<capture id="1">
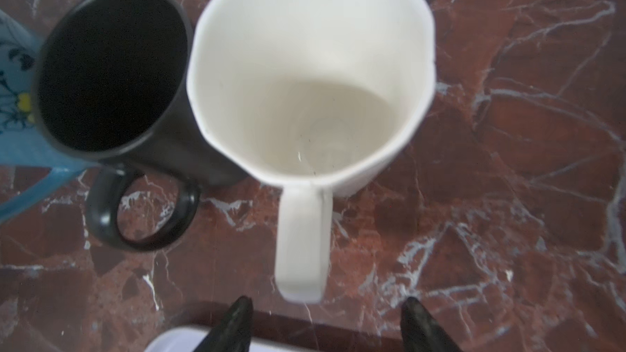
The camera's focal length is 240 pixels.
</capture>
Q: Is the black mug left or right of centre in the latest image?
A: Left.
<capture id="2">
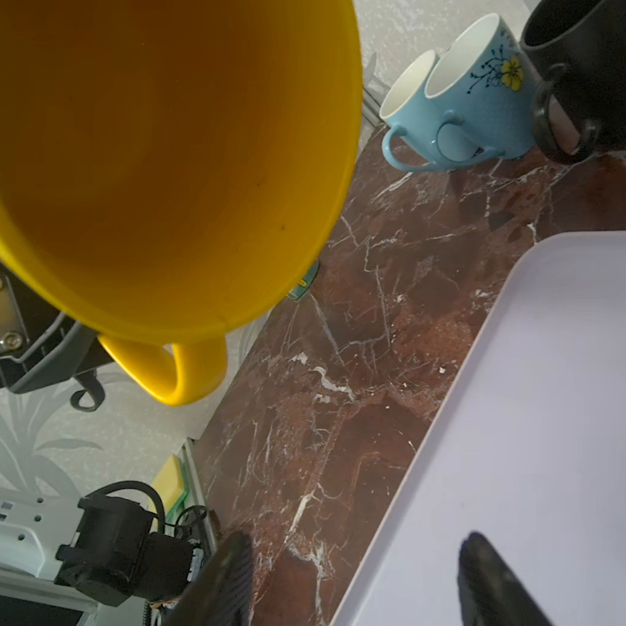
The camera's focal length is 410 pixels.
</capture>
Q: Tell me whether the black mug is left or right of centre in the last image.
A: Right.
